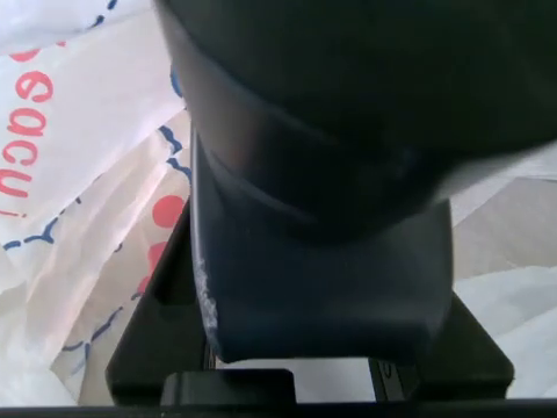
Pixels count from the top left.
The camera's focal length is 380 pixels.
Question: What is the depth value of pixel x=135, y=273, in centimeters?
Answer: I'd estimate 16.8 cm.

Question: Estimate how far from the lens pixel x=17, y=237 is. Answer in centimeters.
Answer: It's about 13.1 cm away.

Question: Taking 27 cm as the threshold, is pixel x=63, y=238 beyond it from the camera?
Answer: No

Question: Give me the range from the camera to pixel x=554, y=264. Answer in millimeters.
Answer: Estimated at 155 mm.

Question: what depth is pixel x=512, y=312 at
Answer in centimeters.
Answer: Depth: 14.3 cm.

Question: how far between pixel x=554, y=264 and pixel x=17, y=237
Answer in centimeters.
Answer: About 20.5 cm, straight-line.

